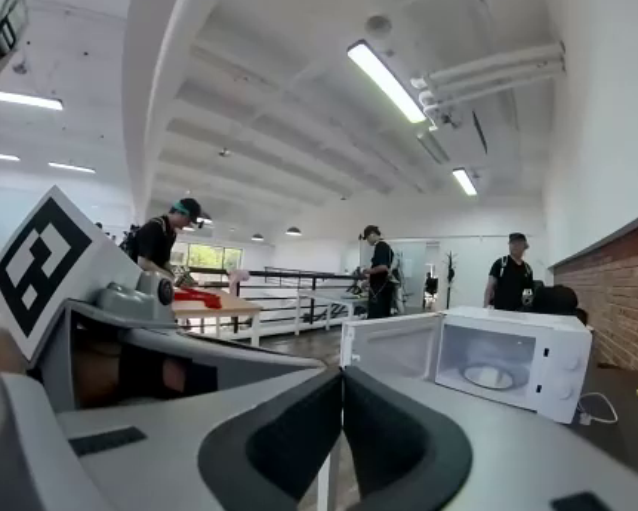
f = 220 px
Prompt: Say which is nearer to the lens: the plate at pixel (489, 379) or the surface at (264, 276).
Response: The plate at pixel (489, 379).

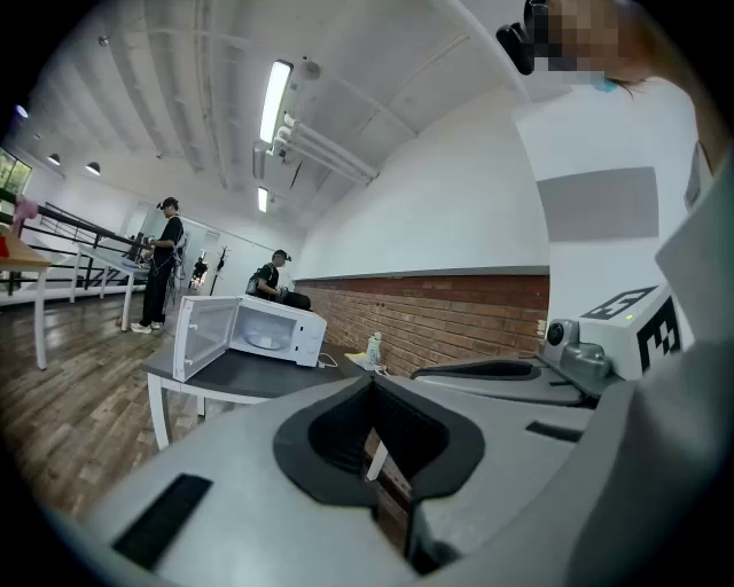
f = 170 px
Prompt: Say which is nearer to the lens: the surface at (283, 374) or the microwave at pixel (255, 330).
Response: The surface at (283, 374).

